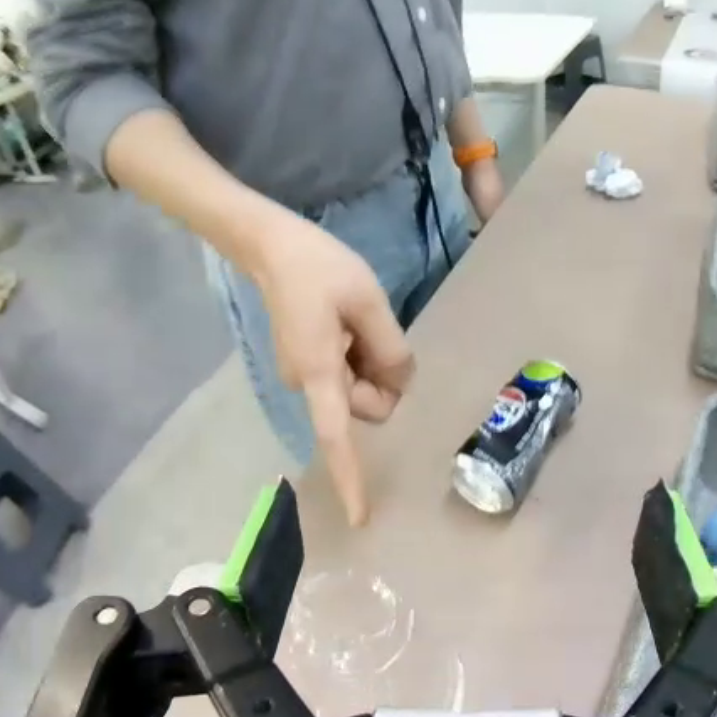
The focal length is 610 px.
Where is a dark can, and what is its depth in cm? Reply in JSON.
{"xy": [495, 465], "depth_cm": 39.7}
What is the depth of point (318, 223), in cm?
61.1
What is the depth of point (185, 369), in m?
1.942
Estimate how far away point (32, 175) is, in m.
3.711
